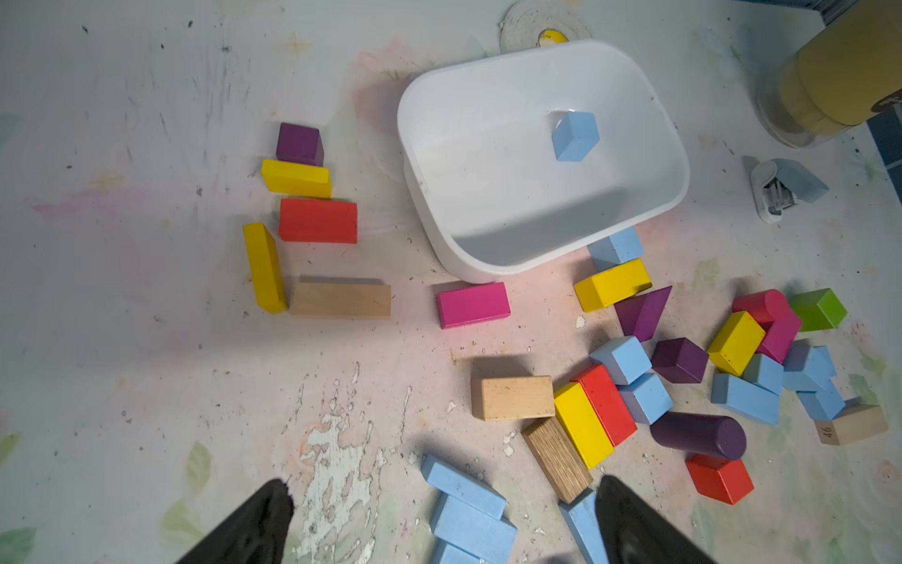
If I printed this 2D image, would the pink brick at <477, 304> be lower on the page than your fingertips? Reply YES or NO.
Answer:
NO
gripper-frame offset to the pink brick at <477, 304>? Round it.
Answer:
0.03 m right, 0.03 m down and 0.17 m forward
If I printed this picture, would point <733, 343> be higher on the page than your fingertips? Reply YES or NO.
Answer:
YES
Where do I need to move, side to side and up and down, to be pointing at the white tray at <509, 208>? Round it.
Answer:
0.07 m right and 0.03 m up
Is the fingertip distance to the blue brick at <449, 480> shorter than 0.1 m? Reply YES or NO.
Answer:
NO
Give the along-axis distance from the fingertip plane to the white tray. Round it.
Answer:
0.25 m
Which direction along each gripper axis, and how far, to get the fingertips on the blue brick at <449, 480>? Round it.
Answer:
0.01 m right, 0.13 m down and 0.09 m forward
